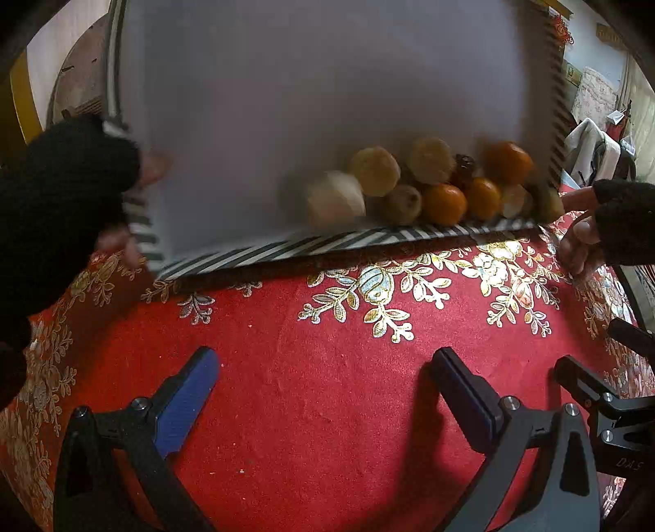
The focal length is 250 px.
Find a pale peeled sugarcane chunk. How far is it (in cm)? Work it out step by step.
Pixel: (335, 200)
Edge pixels: (307, 201), (362, 194)
Size in pixels = √((362 - 307)² + (201 - 194)²) = 55 px
Real size ≈ 2.9 cm
Distance from the camera = focal length · real size / size in pixels = 250 · 2.9 / 55 = 13.2 cm
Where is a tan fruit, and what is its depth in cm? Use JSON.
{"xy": [373, 167], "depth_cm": 12.5}
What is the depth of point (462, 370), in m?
0.08
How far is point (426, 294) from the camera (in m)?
0.13
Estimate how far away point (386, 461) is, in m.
0.08
